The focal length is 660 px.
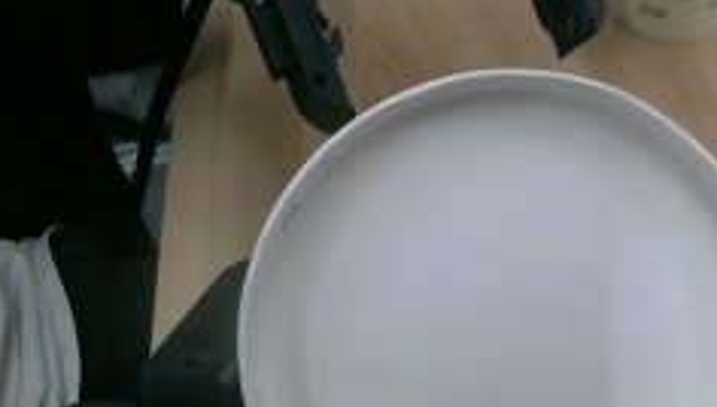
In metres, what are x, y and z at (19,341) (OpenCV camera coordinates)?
(-0.161, 0.067, 0.332)

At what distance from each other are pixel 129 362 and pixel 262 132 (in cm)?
14.4

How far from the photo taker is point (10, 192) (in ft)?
1.389

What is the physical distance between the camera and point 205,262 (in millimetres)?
340

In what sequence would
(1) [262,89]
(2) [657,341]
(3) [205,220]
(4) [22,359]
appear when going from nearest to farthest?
(2) [657,341]
(4) [22,359]
(3) [205,220]
(1) [262,89]

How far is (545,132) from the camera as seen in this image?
7.4 cm

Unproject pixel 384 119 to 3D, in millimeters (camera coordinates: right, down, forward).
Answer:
(3, -9, 76)

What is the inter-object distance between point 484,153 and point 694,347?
3.2 cm

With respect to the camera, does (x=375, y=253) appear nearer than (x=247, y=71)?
Yes

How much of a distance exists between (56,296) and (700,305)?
354mm

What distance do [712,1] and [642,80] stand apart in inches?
1.93

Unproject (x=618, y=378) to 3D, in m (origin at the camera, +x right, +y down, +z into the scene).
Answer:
(0.028, 0.019, 0.068)

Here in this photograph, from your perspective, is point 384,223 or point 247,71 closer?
point 384,223

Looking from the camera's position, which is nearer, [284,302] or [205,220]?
[284,302]

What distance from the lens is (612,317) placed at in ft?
0.226

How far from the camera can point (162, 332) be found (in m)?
0.321

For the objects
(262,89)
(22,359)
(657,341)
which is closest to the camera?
(657,341)

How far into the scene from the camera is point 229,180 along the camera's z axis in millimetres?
371

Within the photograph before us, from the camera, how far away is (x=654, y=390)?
6.7 cm

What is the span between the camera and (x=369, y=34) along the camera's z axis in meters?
0.416

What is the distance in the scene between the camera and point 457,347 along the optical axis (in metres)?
0.071

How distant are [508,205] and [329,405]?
30 mm
